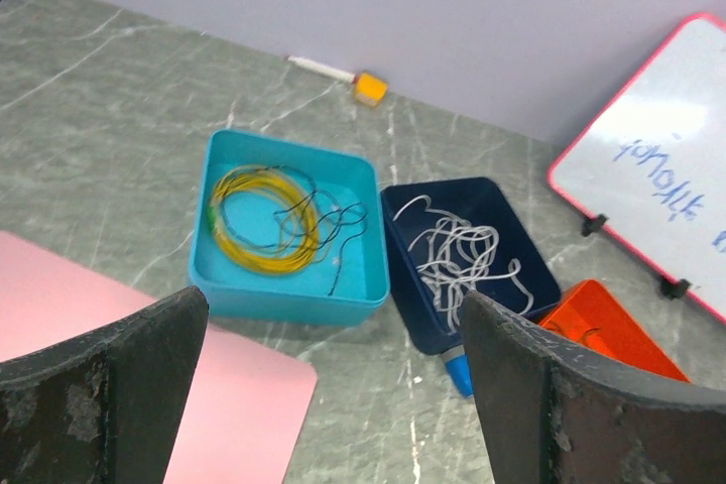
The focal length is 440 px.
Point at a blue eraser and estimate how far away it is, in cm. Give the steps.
Position in the image: (456, 365)
Edges: (454, 358), (467, 397)
Apparent size = sqrt((467 - 454)^2 + (397 - 358)^2) = 41 px
Real size ≈ 4.1 cm
Depth = focal length * real size / apparent size = 440 * 4.1 / 41 = 44.0 cm
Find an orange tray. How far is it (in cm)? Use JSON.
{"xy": [590, 320], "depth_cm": 56.4}
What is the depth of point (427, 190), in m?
0.529
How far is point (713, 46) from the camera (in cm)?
58.8
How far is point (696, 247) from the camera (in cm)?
62.8
